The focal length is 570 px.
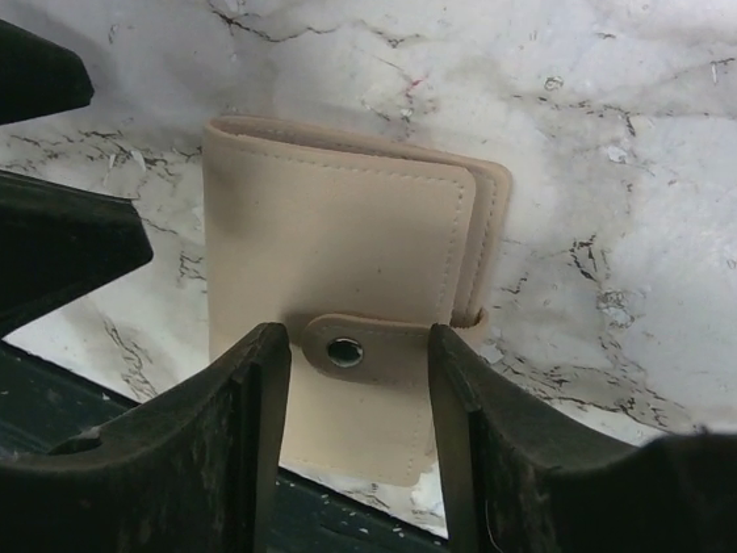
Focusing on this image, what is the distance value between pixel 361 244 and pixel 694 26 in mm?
88

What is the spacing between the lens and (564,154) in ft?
0.456

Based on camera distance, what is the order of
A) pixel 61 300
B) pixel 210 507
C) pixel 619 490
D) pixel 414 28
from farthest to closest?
pixel 414 28 → pixel 61 300 → pixel 210 507 → pixel 619 490

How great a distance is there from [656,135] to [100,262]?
0.125 metres

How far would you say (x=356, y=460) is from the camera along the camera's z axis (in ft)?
0.582

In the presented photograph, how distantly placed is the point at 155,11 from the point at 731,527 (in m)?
0.163

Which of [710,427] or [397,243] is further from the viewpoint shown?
[710,427]

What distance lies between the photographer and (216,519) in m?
0.086

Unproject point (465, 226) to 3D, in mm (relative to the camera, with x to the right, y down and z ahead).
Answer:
(23, -12, 135)

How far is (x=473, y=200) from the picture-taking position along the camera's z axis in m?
0.132

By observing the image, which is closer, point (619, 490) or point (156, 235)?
point (619, 490)

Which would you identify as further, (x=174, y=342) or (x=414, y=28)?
(x=174, y=342)

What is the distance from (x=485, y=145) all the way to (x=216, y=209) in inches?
2.80

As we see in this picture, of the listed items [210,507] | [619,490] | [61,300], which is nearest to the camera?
[619,490]

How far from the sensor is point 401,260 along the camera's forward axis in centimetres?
14.3

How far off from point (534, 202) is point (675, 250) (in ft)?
0.123

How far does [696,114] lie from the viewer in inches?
5.02

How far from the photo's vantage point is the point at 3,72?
0.130 m

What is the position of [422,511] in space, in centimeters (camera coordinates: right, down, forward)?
(2.0, 8.6, 20.9)

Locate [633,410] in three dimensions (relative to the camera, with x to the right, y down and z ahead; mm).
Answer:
(78, 39, 167)

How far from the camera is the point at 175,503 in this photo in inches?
2.72

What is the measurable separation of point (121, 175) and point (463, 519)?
14.2cm

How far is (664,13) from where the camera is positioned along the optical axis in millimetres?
120
